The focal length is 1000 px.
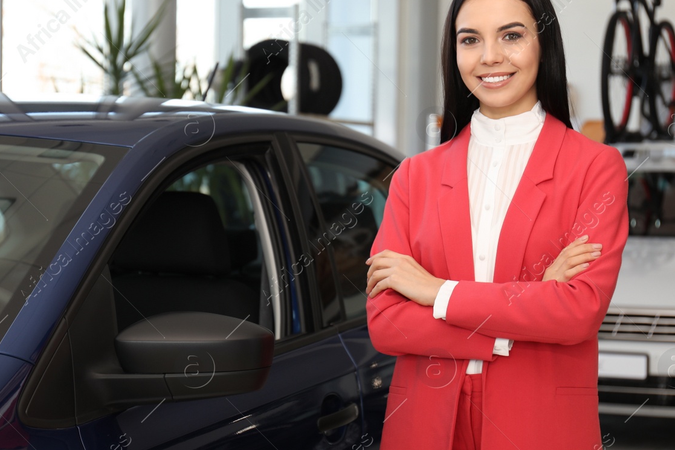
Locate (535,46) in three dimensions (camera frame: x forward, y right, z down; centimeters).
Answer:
(152, 30, -27)

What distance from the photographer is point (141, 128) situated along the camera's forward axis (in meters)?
1.64

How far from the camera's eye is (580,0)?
35.8 feet

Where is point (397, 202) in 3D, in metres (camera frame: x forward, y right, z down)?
(1.60, 0.10, -0.04)

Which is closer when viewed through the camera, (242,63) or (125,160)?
(125,160)

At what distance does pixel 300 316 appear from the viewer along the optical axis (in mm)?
1863

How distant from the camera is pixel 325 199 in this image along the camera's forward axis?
2.20m

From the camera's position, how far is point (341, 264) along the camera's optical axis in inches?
81.6

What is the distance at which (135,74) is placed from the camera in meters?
4.57

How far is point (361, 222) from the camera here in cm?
228

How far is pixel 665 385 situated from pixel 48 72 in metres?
4.77

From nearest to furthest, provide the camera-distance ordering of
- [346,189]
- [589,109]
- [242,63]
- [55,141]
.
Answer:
[55,141], [346,189], [242,63], [589,109]

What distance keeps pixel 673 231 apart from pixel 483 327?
3836 millimetres

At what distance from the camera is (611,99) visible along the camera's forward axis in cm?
726

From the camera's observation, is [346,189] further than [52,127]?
Yes

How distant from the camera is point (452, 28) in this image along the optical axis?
1.62 meters

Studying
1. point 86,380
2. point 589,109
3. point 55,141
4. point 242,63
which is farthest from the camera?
point 589,109

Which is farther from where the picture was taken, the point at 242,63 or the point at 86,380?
the point at 242,63

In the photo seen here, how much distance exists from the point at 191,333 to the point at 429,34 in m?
10.7

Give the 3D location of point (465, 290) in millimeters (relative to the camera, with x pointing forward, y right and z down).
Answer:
(1443, 184, 94)

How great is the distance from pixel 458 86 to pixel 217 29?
30.2 feet

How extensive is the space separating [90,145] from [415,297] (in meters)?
0.57

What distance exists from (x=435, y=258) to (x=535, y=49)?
0.35 meters
